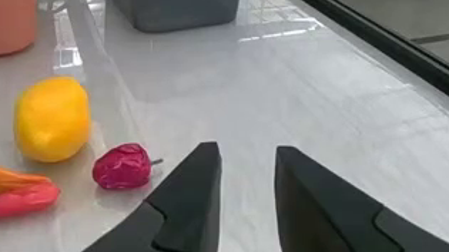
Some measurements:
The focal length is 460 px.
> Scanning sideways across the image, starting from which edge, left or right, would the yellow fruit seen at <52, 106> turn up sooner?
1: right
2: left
2
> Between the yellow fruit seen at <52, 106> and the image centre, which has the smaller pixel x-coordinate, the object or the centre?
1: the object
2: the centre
1
